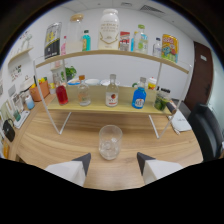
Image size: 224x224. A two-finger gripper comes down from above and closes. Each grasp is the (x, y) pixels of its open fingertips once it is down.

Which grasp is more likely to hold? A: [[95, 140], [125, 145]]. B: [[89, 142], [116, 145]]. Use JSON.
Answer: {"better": "A", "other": "finger_hits_object"}

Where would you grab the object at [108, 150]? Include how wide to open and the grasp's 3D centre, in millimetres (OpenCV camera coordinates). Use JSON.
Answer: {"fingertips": [[96, 138], [124, 140]], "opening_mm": 82, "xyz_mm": [-4, 77, 242]}

